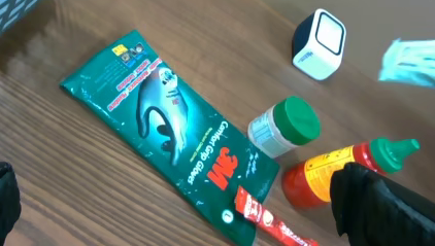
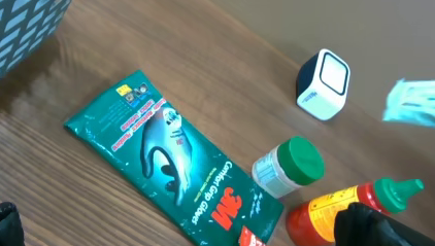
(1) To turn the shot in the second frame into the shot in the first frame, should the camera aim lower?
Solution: Yes
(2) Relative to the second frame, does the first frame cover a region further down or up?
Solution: Down
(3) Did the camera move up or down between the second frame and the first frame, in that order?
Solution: Down
